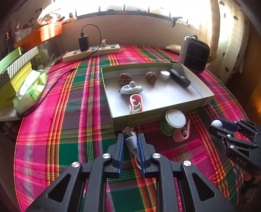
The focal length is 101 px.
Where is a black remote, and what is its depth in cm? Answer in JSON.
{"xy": [180, 77], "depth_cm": 22.9}
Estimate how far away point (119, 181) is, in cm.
10.8
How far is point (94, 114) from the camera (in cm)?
17.1
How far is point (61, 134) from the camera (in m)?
0.141
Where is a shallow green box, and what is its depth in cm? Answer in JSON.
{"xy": [156, 114], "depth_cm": 14.9}
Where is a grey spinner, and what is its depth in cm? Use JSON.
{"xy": [131, 89], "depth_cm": 18.2}
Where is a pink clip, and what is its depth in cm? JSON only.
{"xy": [136, 103], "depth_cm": 17.3}
